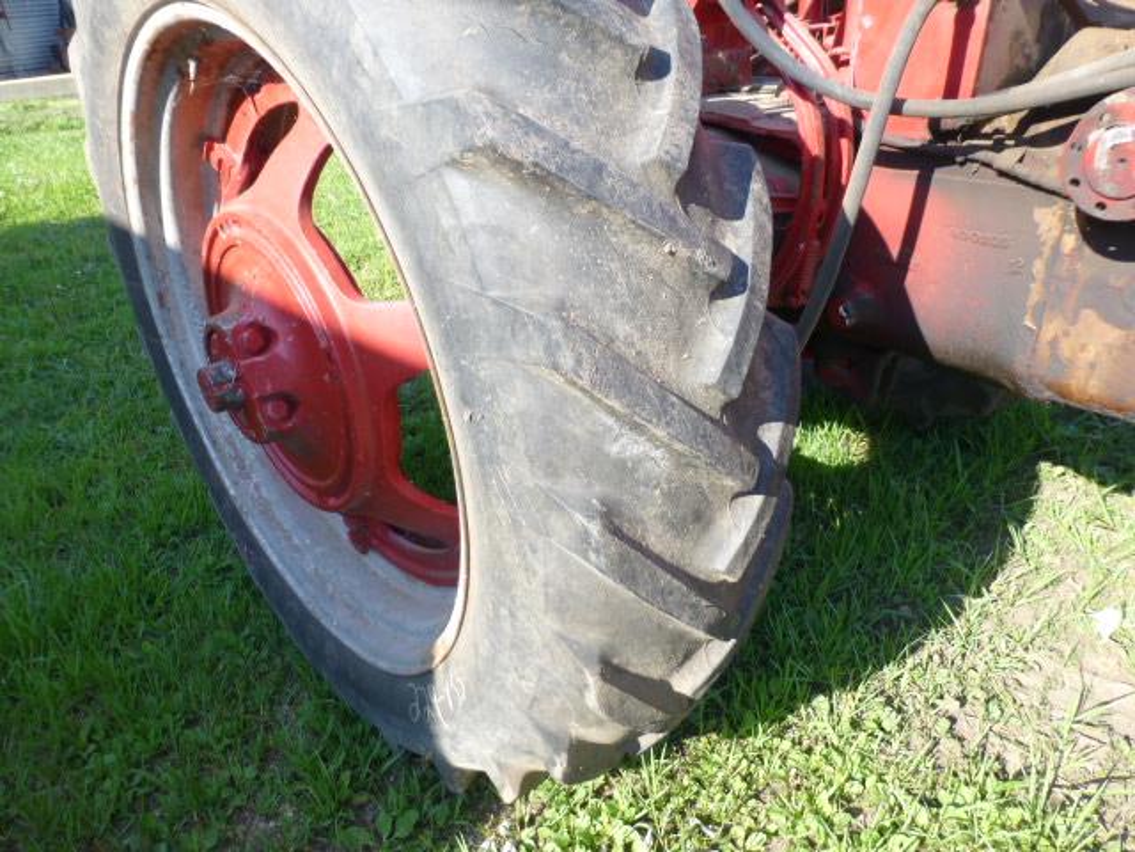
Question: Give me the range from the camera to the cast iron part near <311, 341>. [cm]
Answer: Approximately 215.3 centimeters.

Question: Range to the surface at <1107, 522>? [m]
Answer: The depth is 2.580 meters.

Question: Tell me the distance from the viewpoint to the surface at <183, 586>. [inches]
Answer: Estimated at 102.2 inches.

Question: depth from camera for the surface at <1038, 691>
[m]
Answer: 2.277 meters.

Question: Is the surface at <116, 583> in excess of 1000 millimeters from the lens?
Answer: Yes

